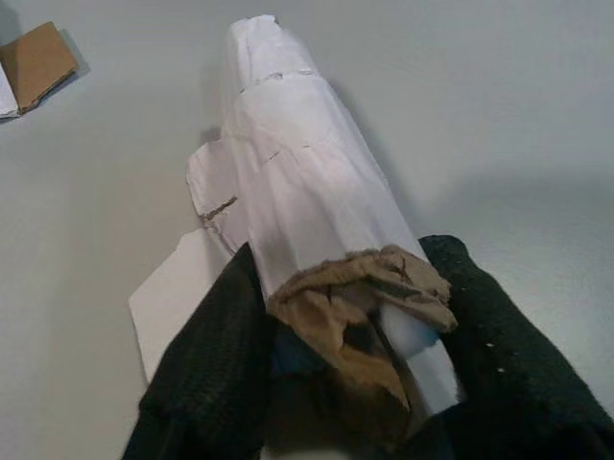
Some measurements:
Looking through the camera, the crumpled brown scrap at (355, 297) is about 2.6 in away.
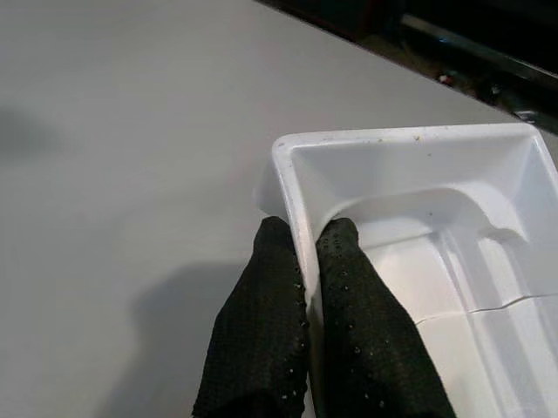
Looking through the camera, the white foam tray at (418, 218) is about 5.1 in away.
